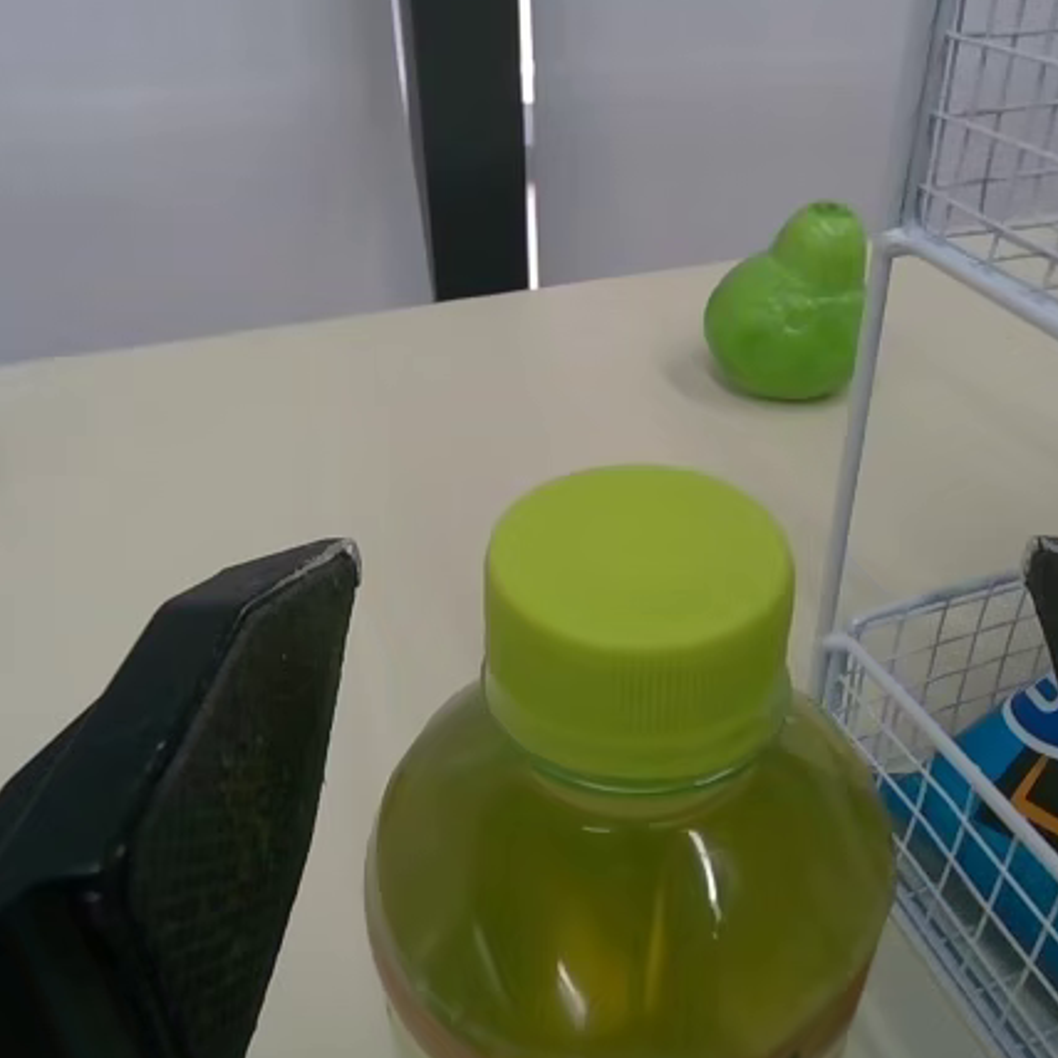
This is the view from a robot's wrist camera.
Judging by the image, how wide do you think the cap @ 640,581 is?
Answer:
Best guess: 2.7 centimeters.
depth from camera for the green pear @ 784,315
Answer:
About 42.3 centimeters.
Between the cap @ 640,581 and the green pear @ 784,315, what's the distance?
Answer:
It's about 35.6 centimeters.
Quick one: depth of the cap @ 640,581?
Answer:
Approximately 8.2 centimeters.
